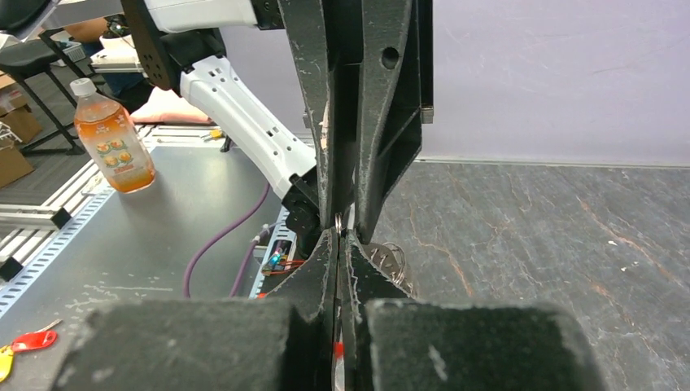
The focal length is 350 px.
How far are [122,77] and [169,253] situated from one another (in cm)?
105.9

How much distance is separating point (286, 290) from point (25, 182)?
268.0 centimetres

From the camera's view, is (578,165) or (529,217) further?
(578,165)

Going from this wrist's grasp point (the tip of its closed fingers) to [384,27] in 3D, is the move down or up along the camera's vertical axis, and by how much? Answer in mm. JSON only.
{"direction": "up", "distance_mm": 87}

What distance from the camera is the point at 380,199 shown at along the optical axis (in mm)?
173

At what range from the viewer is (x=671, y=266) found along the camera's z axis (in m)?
0.48

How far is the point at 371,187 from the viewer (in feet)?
0.51

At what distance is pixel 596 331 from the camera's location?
418mm

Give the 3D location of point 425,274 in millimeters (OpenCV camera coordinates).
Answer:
(116, 108, 492)

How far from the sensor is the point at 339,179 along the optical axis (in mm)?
159

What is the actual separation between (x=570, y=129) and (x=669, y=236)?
0.846 feet

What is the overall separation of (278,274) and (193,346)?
0.49m

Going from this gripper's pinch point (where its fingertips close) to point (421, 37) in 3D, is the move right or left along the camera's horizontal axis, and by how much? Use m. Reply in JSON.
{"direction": "right", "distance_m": 0.041}

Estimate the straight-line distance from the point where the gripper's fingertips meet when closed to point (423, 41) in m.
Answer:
0.11

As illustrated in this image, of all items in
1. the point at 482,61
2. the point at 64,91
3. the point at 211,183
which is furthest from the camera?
the point at 64,91

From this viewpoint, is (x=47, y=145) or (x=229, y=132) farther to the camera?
(x=47, y=145)

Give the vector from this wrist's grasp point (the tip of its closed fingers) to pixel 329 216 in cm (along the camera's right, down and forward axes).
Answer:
(-0.5, -0.8, 0.3)

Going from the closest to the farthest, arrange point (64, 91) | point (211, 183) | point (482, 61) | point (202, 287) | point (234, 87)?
point (234, 87) → point (202, 287) → point (482, 61) → point (211, 183) → point (64, 91)

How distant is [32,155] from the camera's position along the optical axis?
2.21 meters

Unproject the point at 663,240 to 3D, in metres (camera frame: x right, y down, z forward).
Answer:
(0.467, 0.064, 0.509)

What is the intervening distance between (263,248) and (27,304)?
1.094 feet

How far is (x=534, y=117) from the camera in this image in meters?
0.68

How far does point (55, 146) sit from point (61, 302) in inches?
92.64

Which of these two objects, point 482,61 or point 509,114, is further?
point 509,114

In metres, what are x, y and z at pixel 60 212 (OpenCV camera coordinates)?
(-0.484, 0.026, 0.596)

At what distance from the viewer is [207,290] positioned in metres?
0.49

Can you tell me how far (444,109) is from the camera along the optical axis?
2.270 ft
